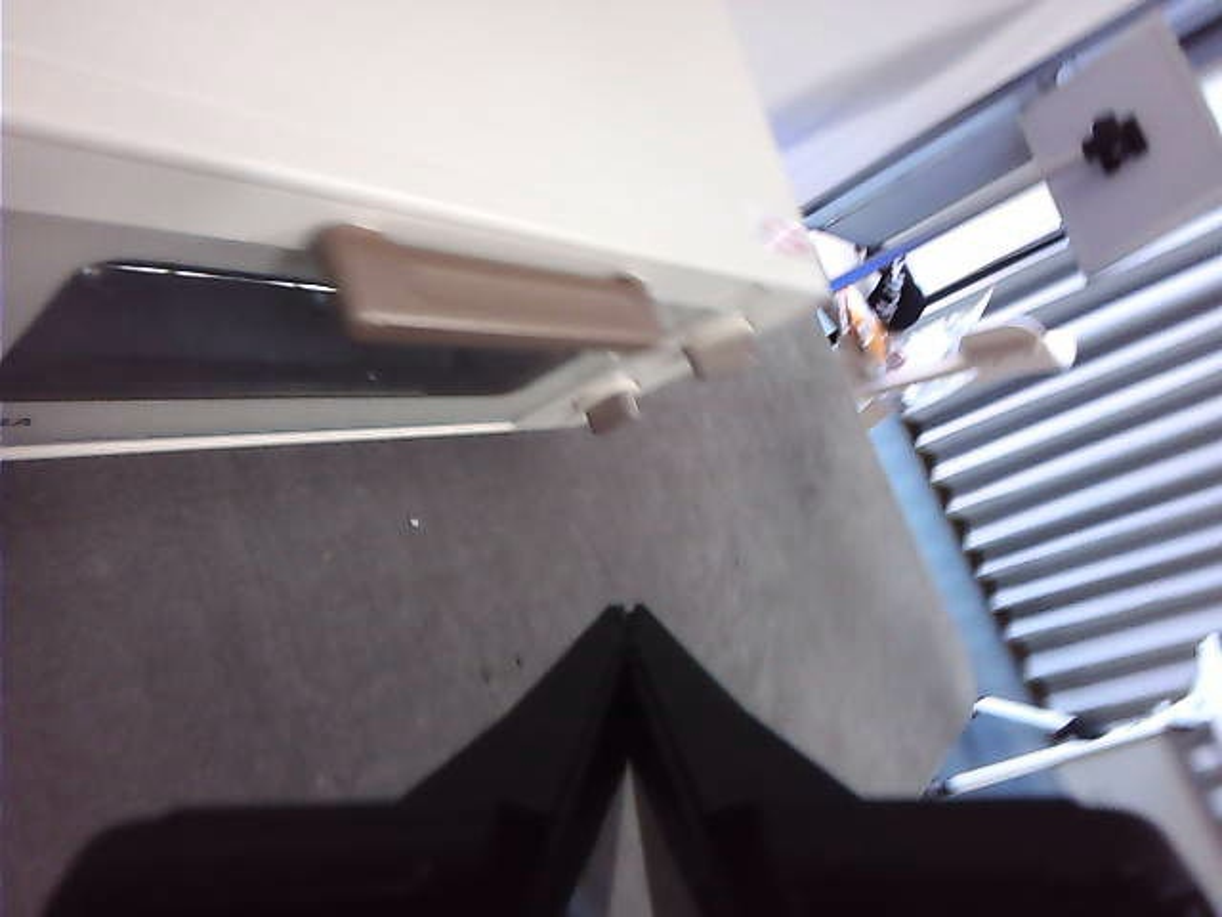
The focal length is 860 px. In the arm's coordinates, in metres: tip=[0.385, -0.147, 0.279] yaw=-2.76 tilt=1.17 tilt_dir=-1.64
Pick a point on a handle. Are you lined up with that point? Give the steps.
Handle: pixel (478, 302)
Spot straight below the gripper: (32, 894)
Error right in the image ~ 0.009 m
Error up in the image ~ 0.128 m
Image right, in the arm's axes = (cos(yaw), sin(yaw)) = (cos(-2.76), sin(-2.76)) = (-0.928, -0.372)
Image up, in the arm's axes = (-sin(yaw), cos(yaw)) = (0.372, -0.928)
Move = error right * image right + error up * image up = 0.009 * (-0.928, -0.372) + 0.128 * (0.372, -0.928) = (0.039, -0.122) m
New position = tip + move = (0.385, -0.147) + (0.039, -0.122) = (0.424, -0.269) m
Distance to move = sqrt(0.039**2 + (-0.122)**2) = 0.128 m
Lined up (within 0.02 m)? 0.128 >= 0.02, so no
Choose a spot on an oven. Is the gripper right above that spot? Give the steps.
Oven: pixel (422, 117)
Spot straight below the gripper: (32, 894)
Error right in the image ~ -0.025 m, ignoring height (the point only appears right of the landing spot because of the viewpoint)
Error up in the image ~ 0.160 m
Image right, in the arm's axes = (cos(yaw), sin(yaw)) = (cos(-2.76), sin(-2.76)) = (-0.928, -0.372)
Image up, in the arm's axes = (-sin(yaw), cos(yaw)) = (0.372, -0.928)
Move = error right * image right + error up * image up = -0.025 * (-0.928, -0.372) + 0.160 * (0.372, -0.928) = (0.083, -0.139) m
New position = tip + move = (0.385, -0.147) + (0.083, -0.139) = (0.468, -0.286) m
Distance to move = sqrt(0.083**2 + (-0.139)**2) = 0.162 m
Lined up (within 0.02 m)? 0.162 >= 0.02, so no
